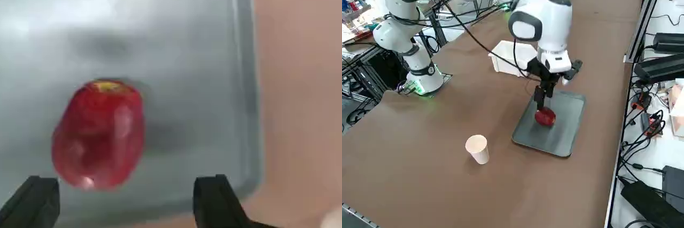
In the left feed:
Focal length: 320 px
The real width of the red apple near 100,133 is roughly 7.1 centimeters.
The actual distance between the gray tray near 227,46 and the red apple near 100,133 is close to 14.5 centimeters.
